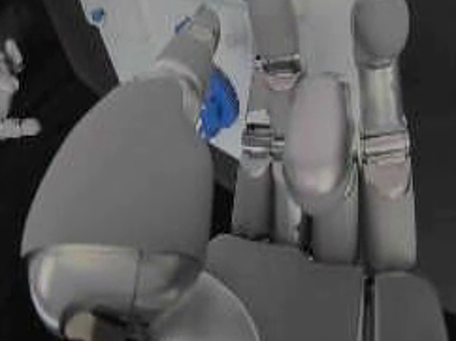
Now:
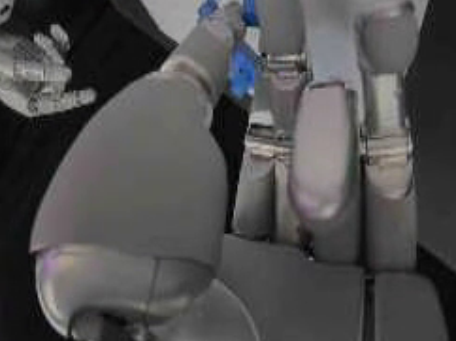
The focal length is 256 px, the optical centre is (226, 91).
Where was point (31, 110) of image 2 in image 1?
out of view
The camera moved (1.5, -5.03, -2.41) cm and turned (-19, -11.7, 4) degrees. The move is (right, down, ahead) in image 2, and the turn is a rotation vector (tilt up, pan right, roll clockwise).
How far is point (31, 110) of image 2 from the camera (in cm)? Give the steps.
In image 1: out of view, so can't triangulate
Estimated depth ~ 29.7 cm
